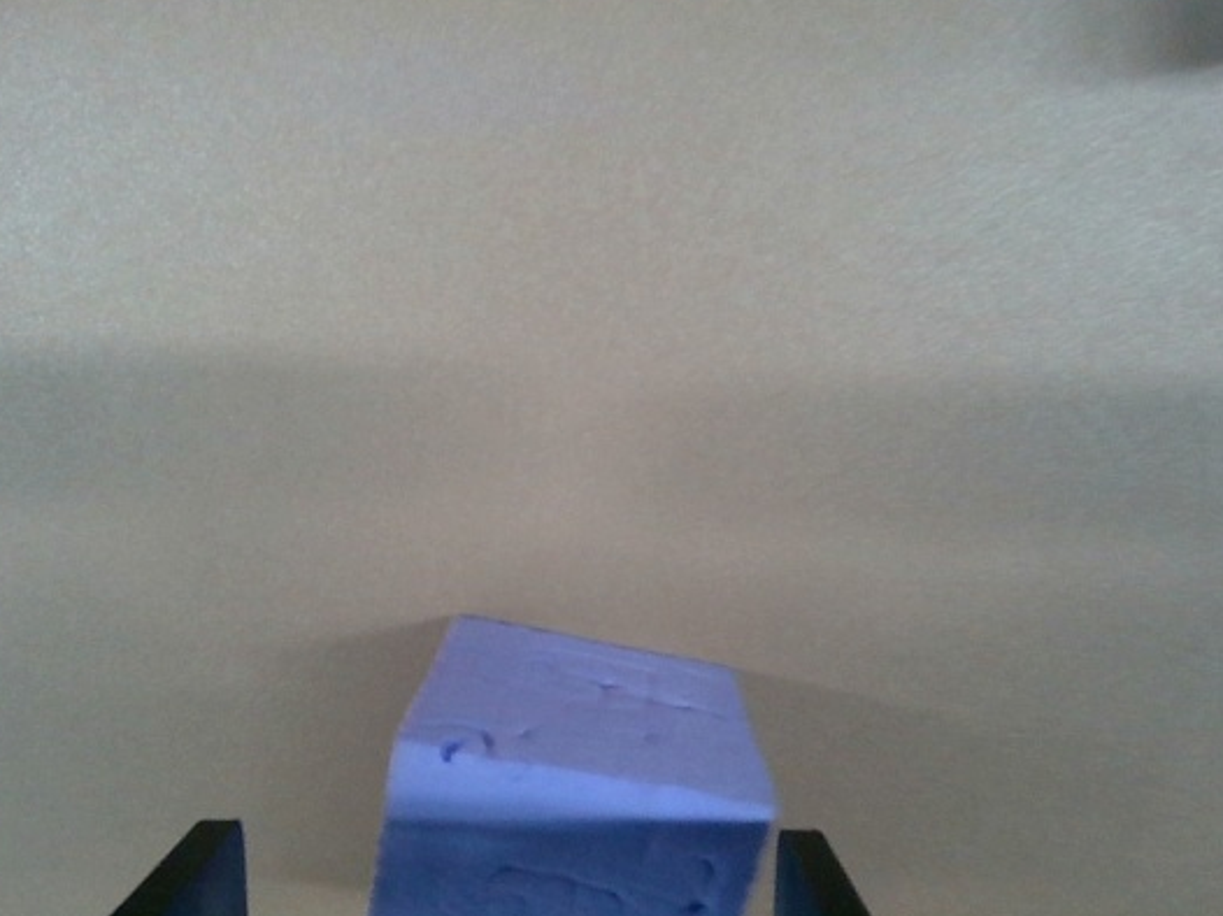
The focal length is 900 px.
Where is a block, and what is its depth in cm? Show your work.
Position in the image: (577, 791)
Endpoints: (386, 821), (750, 888)
Span in the image = √((750 - 386)² + (888 - 821)²) = 370 px
Actual span ≈ 5.8 cm
Depth = focal length × actual span / span in the image = 900 × 5.8 / 370 = 14.1 cm
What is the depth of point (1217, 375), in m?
0.178
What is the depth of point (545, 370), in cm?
18.5
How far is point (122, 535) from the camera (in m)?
0.198
